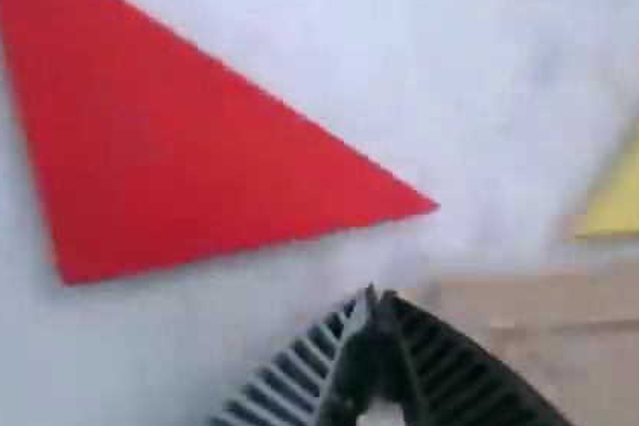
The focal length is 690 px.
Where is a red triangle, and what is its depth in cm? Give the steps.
Position in the image: (160, 137)
Edges: (60, 276), (205, 54)
Size in pixels = √((205 - 60)² + (276 - 54)²) = 265 px
Actual size ≈ 4.5 cm
Distance from the camera = focal length · actual size / size in pixels = 690 · 4.5 / 265 = 11.7 cm
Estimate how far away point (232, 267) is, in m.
0.128
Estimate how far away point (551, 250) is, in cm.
13.9
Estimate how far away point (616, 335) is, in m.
0.138
